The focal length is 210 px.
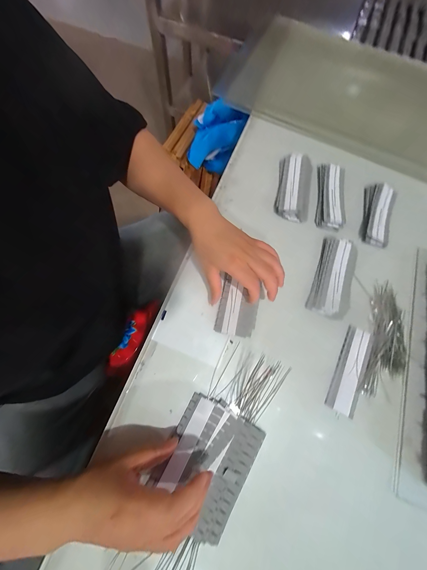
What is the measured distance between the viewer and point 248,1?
97.4 centimetres

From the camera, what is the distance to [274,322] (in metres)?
0.406

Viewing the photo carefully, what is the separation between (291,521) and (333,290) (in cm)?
31.7

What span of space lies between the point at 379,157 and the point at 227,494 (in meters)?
0.625

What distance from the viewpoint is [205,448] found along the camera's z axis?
269 millimetres

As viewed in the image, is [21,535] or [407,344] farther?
[407,344]

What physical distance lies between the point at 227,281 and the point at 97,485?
27.0cm

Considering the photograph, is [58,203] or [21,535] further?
[58,203]

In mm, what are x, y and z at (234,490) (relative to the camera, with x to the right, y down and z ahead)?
(26, 249, 257)

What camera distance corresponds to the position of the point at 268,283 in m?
0.288

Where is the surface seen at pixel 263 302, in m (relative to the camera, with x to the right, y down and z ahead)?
(0.097, 0.034, 0.407)

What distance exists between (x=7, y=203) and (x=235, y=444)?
475mm

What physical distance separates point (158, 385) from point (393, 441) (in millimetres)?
331

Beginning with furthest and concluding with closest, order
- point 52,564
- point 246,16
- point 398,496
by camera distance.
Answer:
1. point 246,16
2. point 398,496
3. point 52,564

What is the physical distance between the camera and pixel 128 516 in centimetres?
18.2

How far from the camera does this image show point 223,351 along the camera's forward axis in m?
0.310

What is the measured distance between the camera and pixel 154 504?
0.606ft

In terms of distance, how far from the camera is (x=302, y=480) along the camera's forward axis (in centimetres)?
30.2

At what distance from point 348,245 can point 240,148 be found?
0.954 feet

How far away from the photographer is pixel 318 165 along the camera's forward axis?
1.422 ft

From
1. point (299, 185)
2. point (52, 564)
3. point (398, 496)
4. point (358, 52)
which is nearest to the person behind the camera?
point (52, 564)

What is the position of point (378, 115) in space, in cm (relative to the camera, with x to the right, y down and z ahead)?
(56.4, -57.7, 72.2)

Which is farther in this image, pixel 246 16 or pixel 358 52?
pixel 246 16
